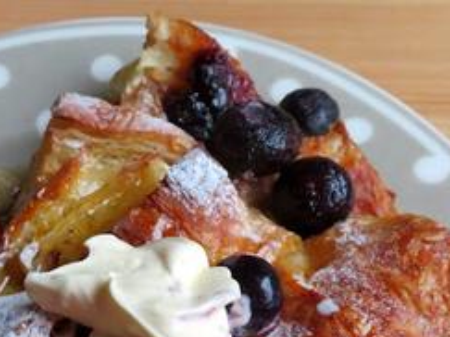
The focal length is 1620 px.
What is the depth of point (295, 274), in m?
0.340
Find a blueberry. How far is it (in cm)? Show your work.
Pixel: (254, 139)
Endpoints: (212, 141), (300, 136)
Apparent size = sqrt((300 - 212)**2 + (141 - 136)**2) = 88 px
Physical size ~ 2.0 cm
Depth = focal length * physical size / apparent size = 1620 * 2.0 / 88 = 36.8 cm
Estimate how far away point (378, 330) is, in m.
0.326
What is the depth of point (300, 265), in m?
0.344
